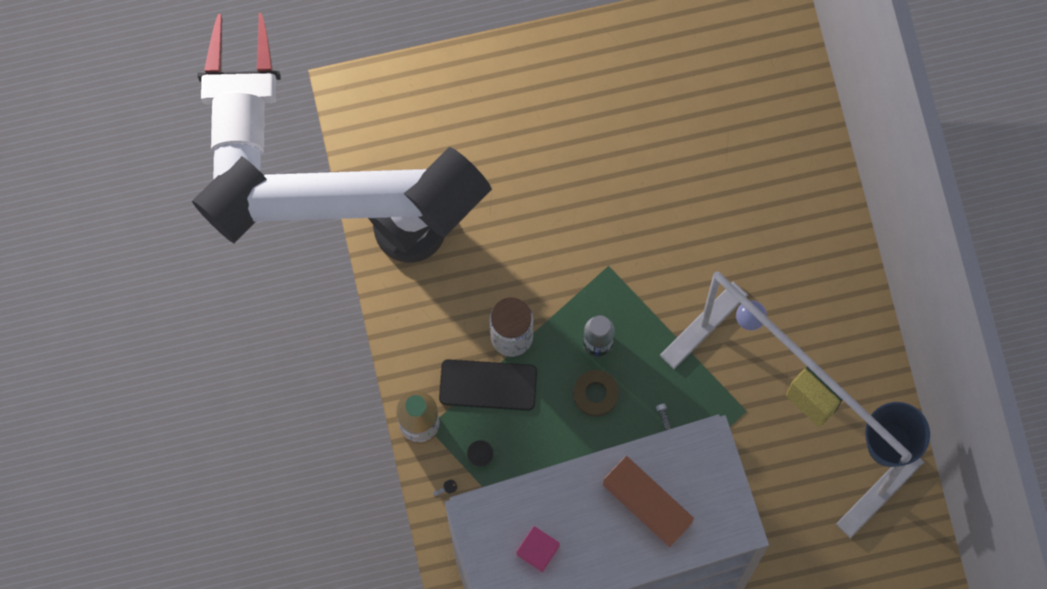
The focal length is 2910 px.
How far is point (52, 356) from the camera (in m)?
5.334
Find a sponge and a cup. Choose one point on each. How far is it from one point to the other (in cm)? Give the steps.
Sponge: at (813, 397), depth ≈ 404.9 cm
Cup: at (902, 430), depth ≈ 413.0 cm
Gap across the image ≈ 14.3 cm
Depth gap = 413.0 - 404.9 = 8.1 cm
Distance = √(gap across the image² + depth gap²) = √(14.3² + 8.1²) = 16.4 cm
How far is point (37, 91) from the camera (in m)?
5.448
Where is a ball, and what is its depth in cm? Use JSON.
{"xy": [749, 318], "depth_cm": 407.9}
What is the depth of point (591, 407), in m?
4.349
